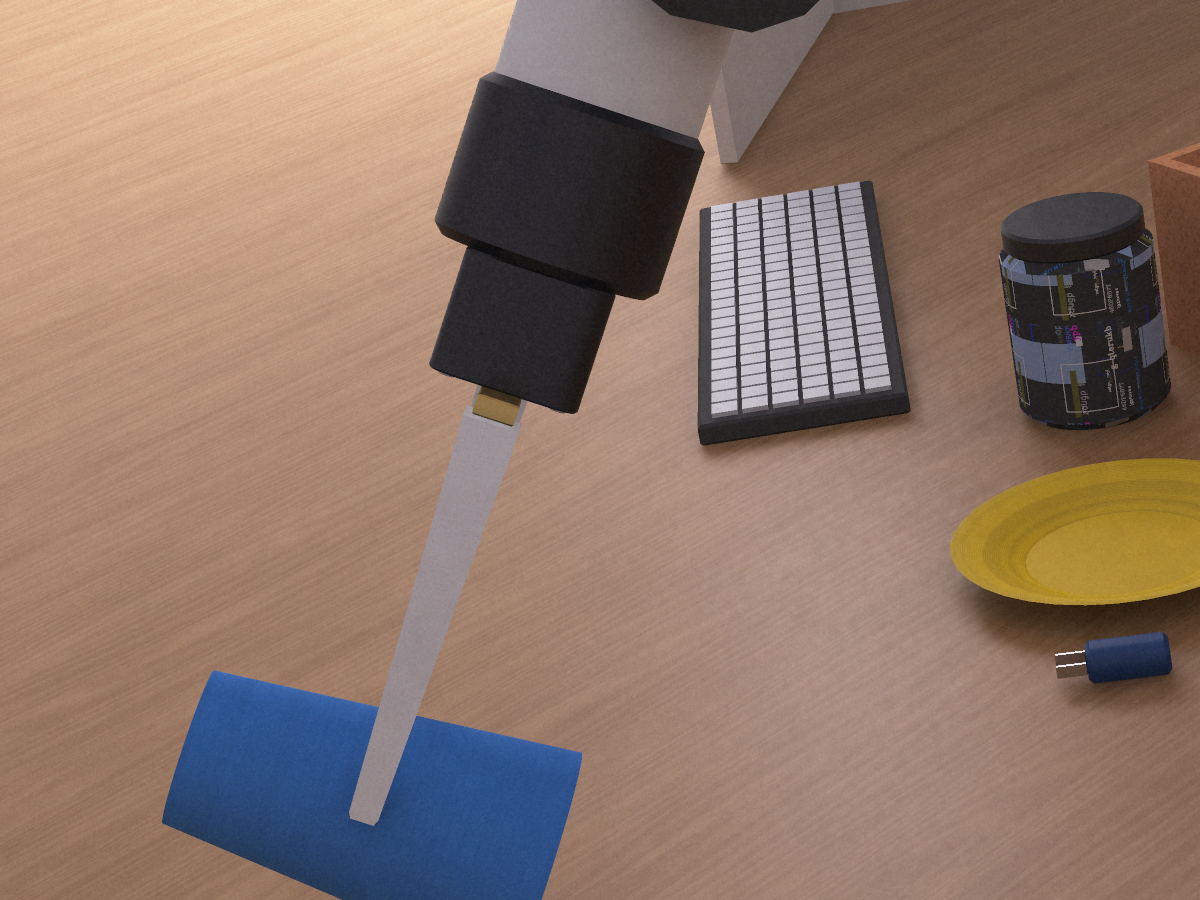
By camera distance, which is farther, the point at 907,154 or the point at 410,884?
the point at 907,154

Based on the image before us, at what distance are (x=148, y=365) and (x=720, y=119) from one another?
0.50 metres

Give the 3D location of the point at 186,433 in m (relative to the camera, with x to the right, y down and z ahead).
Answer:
(-0.280, -0.011, 2.031)

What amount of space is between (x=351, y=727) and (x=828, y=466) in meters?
0.92

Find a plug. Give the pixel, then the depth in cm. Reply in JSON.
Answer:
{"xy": [1118, 658], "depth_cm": 145.1}

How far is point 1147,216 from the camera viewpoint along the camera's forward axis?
207.4 cm

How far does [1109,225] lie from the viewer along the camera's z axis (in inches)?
67.43

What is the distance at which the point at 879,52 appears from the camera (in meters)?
2.59

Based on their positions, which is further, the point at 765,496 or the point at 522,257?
the point at 765,496

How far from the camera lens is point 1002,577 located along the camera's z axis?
1.56 meters

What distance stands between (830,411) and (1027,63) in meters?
0.74

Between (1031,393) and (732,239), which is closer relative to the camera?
(1031,393)

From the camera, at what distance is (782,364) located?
6.214 feet

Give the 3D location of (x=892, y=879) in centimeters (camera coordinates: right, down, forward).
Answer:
(13.0, 19.1, 133.1)

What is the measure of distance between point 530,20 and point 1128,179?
4.485 ft

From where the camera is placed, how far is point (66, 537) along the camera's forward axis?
6.220 feet

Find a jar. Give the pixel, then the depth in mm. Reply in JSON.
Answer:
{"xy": [1084, 311], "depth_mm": 1716}

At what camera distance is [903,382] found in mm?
1837

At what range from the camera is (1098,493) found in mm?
1641
